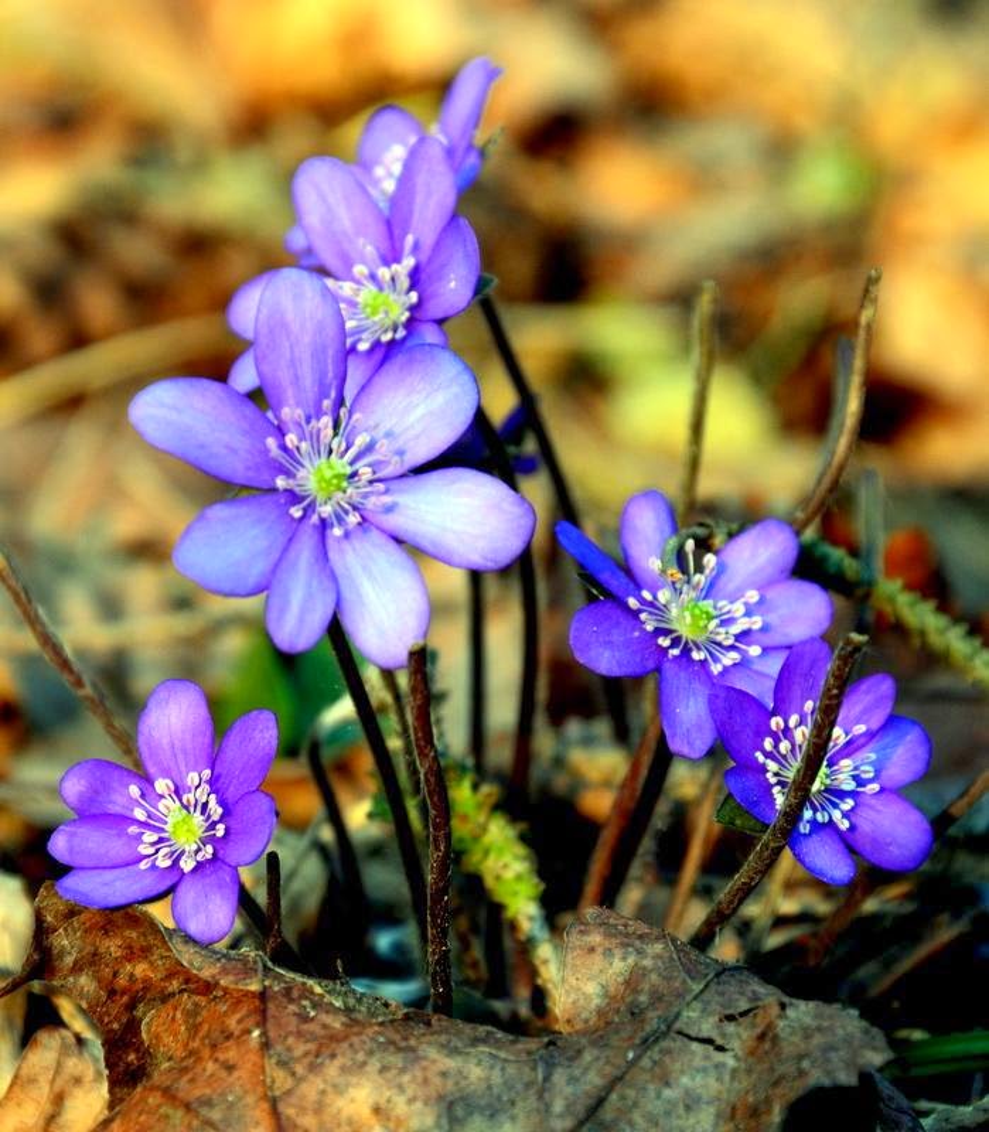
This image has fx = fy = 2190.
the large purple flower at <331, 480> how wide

0.025 m

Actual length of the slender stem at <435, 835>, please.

0.026 m

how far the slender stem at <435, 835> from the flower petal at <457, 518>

0.023 m

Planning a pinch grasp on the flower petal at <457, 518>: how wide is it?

0.007 m

